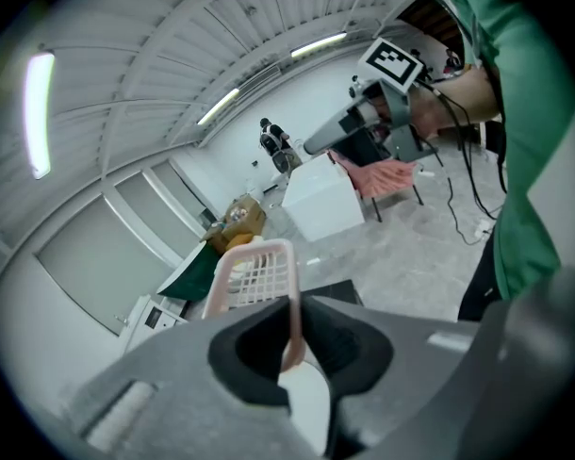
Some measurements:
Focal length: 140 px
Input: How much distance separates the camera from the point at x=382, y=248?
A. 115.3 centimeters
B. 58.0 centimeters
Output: A.
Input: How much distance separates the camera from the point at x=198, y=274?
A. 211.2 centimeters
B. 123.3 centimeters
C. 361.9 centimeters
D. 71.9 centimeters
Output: A.
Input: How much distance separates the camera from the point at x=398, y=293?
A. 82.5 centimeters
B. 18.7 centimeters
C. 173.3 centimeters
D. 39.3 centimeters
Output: A.
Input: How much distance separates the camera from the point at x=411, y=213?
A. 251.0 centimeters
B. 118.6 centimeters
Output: B.
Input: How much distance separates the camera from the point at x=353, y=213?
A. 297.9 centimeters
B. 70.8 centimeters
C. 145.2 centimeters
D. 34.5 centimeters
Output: C.
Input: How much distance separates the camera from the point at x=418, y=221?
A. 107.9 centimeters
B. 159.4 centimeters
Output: A.
